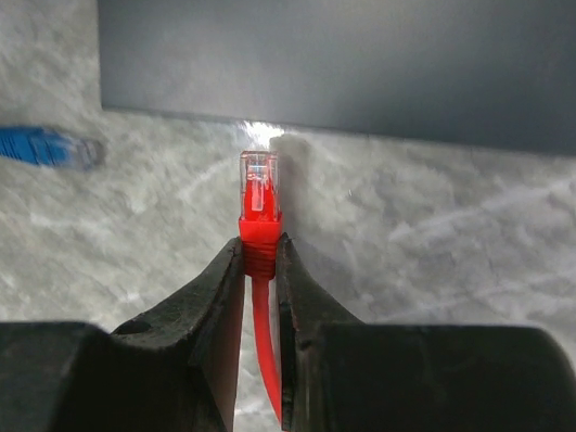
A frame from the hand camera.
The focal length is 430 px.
(1) I want to know how far pixel (345, 127) is from the camera.
Solution: 136 mm
(2) Tell me which of pixel (374, 89) and pixel (297, 296) sits nearer to the lens.
Solution: pixel (297, 296)
(3) is pixel (5, 227) closer than 370 mm to the camera
Solution: yes
(4) Checking: how far is pixel (424, 17) from my camera right now?
Solution: 120 mm
(5) closer to camera: pixel (452, 4) or pixel (288, 242)?
Solution: pixel (452, 4)
(6) Length of the straight line joining pixel (452, 4) and pixel (424, 17)?
Solution: 8 mm
(7) What's the length of the vector from pixel (288, 242) to pixel (5, 227)?
Solution: 135 mm
